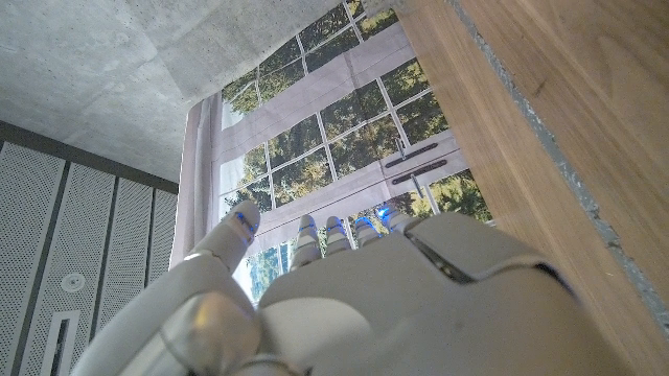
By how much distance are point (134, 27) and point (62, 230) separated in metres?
0.86

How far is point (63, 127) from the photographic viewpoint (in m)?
1.04

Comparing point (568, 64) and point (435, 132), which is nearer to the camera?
point (568, 64)

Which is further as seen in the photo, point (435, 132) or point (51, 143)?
point (51, 143)

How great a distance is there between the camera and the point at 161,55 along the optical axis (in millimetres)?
867

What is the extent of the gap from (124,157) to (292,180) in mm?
1172

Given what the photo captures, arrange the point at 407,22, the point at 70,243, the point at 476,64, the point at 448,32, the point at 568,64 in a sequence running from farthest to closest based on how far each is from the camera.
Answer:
the point at 70,243 → the point at 407,22 → the point at 448,32 → the point at 476,64 → the point at 568,64

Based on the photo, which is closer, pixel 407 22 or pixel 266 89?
pixel 407 22

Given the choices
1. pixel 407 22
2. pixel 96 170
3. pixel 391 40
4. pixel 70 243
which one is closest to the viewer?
pixel 407 22

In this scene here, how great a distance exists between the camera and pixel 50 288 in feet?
3.03

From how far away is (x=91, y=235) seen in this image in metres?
1.09

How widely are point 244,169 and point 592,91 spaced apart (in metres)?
0.76

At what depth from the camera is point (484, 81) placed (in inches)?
12.46

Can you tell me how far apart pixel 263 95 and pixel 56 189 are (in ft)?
3.38

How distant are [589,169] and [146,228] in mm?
1674

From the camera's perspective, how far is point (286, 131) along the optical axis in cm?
74.3

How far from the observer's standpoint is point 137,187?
1342 millimetres

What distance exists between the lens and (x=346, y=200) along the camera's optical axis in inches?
23.02

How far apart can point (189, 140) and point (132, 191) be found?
2.337 ft

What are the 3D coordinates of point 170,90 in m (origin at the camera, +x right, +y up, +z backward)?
(-0.672, 0.402, -0.993)

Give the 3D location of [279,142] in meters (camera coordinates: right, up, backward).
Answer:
(-0.157, 0.148, -0.740)

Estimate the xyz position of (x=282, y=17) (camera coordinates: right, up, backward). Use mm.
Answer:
(-168, 586, -845)

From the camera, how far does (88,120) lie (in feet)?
3.39
